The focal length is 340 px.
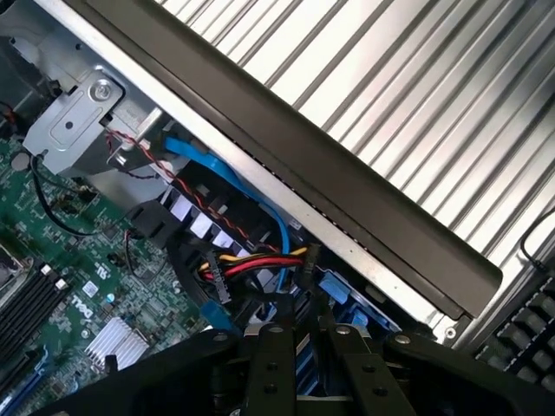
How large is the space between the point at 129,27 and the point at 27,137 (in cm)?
14.3

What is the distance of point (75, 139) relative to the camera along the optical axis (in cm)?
26.6

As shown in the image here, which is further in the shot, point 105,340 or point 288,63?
point 288,63

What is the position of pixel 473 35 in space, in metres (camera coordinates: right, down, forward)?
(0.213, -0.191, 0.367)

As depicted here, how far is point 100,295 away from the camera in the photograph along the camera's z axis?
0.33m

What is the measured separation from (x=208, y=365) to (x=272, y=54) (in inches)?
14.09

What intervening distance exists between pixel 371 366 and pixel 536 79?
413 millimetres

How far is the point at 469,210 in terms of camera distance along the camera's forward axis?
0.34m

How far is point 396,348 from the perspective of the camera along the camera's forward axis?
99mm

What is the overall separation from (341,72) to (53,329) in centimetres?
39.8

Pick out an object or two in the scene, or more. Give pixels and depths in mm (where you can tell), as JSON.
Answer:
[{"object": "disk", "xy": [347, 299]}, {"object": "blue cable", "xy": [228, 173]}, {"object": "case wall", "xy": [347, 185], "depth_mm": 176}]

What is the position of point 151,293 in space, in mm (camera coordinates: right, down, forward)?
(-123, 80, 331)

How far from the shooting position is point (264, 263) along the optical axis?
151 mm

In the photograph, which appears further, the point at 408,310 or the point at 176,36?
the point at 176,36

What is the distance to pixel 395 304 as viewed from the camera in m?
0.18

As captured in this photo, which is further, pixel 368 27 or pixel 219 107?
pixel 368 27

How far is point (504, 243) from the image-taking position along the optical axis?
0.34 metres

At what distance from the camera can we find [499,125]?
0.35 meters
